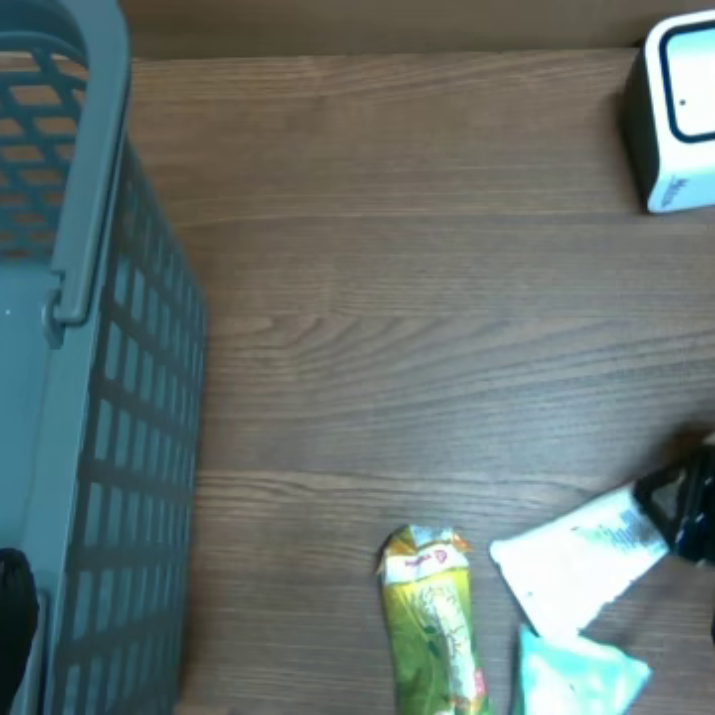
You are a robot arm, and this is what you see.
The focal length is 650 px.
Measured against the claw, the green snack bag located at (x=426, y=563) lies right.
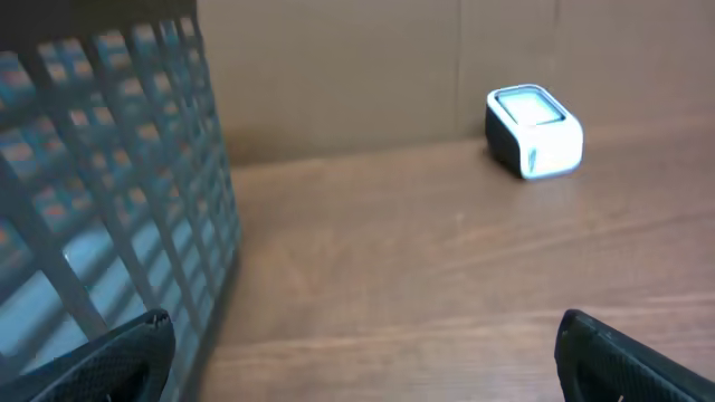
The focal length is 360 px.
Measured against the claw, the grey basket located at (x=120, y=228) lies left.
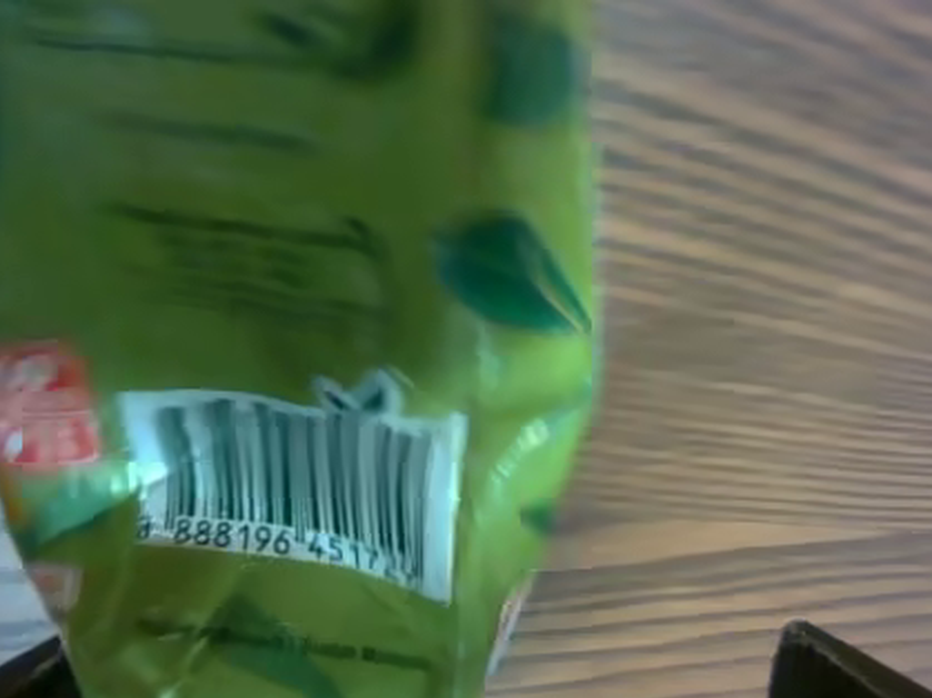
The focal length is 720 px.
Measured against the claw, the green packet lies left.
